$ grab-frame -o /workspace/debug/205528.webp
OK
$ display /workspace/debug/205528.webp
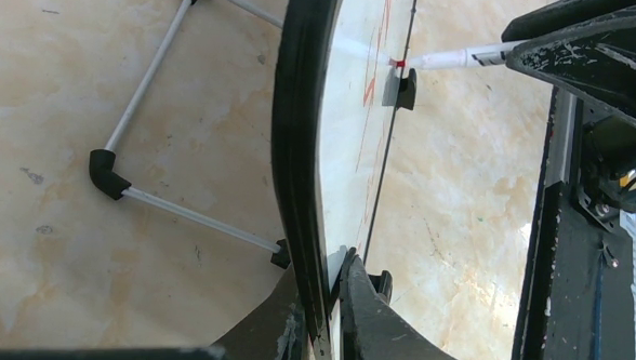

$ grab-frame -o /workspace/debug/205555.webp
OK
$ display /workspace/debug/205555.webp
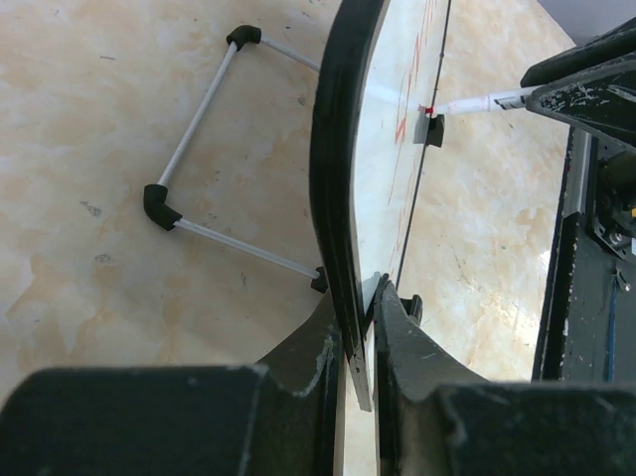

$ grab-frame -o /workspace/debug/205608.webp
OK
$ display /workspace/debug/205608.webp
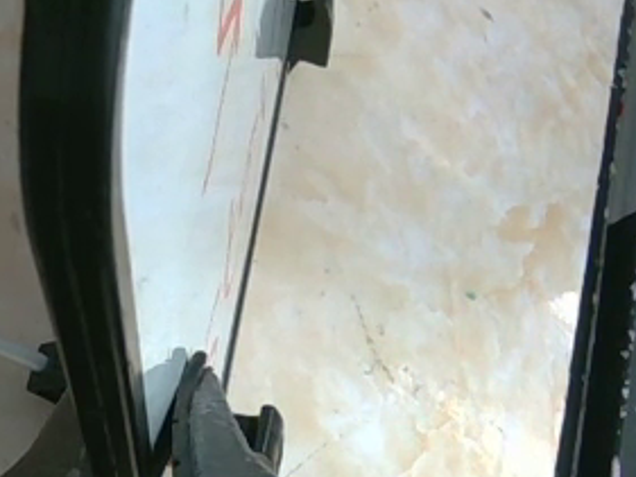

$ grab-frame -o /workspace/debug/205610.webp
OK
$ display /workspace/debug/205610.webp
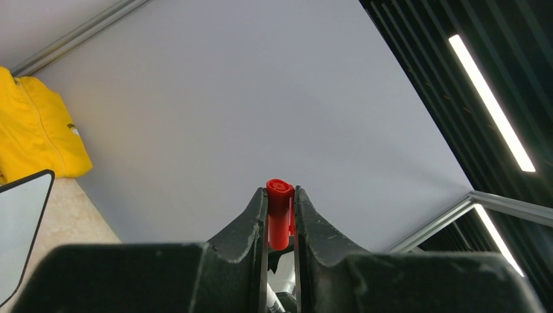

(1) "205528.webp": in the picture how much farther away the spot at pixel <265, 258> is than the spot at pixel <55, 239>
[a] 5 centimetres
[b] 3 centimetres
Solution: a
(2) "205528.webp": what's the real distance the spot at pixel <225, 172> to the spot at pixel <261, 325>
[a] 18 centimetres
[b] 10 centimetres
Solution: a
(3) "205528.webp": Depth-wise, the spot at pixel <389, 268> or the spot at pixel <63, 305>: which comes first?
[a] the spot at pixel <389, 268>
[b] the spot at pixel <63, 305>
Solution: b
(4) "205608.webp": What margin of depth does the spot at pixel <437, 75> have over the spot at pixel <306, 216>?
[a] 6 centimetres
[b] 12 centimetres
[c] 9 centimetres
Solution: c
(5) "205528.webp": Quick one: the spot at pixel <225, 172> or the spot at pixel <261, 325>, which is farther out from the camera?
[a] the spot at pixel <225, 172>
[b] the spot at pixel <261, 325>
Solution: a
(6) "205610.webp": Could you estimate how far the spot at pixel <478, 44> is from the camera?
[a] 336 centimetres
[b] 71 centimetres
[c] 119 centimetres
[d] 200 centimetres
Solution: d
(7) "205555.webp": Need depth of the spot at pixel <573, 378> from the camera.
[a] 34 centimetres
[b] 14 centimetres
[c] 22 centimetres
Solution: a
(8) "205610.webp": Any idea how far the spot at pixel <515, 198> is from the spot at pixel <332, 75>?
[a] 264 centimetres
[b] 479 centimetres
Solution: a
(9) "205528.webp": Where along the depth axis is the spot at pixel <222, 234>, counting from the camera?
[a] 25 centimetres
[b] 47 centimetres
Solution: a
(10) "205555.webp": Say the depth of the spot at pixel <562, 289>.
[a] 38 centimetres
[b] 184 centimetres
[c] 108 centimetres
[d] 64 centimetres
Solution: a
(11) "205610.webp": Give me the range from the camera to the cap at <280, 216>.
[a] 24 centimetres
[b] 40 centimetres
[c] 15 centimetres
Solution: c
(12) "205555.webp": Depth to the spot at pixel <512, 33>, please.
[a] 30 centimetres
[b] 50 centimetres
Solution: b
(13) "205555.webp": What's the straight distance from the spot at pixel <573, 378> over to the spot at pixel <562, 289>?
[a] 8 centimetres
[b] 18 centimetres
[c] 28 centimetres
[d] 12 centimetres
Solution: a
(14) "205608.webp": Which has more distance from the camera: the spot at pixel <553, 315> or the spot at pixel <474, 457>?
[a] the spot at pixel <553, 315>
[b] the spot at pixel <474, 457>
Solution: a
